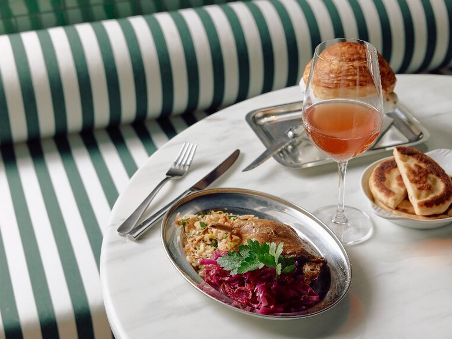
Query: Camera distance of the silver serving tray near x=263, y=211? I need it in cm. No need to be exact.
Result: 104
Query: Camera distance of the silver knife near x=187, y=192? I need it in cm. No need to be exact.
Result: 107
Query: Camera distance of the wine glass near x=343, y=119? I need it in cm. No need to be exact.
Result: 95
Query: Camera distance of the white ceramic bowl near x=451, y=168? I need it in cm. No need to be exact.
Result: 109
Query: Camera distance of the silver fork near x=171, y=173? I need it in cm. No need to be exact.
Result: 110
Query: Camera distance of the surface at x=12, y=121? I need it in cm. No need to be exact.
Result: 142
